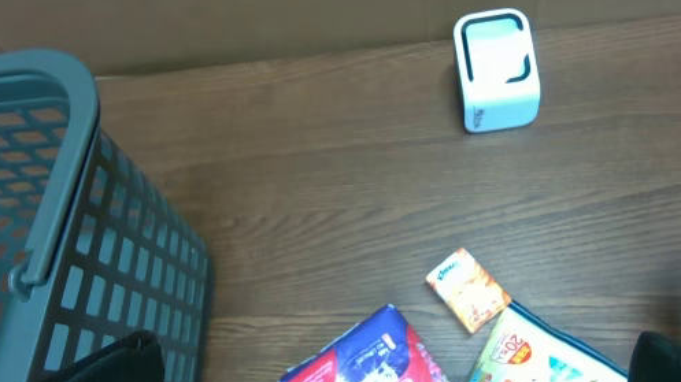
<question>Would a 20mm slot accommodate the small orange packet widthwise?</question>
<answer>Nope</answer>
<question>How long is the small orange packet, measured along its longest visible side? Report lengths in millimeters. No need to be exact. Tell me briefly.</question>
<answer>About 74mm.</answer>
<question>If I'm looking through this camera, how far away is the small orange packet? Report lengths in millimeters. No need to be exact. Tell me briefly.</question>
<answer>Around 461mm.</answer>
